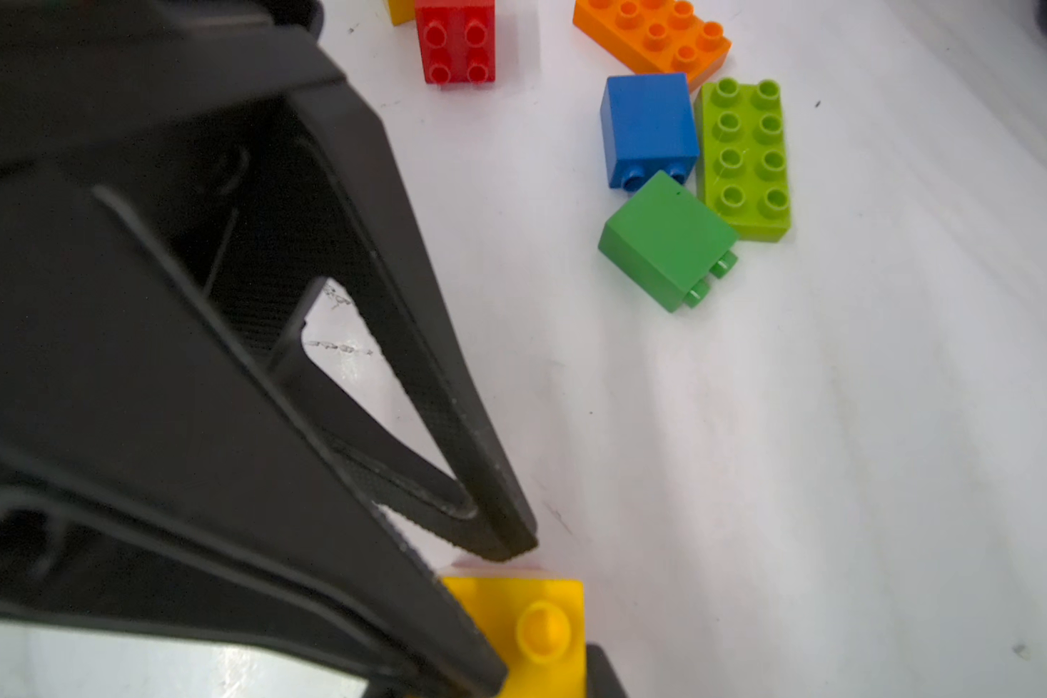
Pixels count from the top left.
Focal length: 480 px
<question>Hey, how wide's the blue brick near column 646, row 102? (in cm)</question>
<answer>3.4 centimetres</answer>
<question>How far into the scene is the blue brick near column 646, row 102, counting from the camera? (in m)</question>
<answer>0.187 metres</answer>
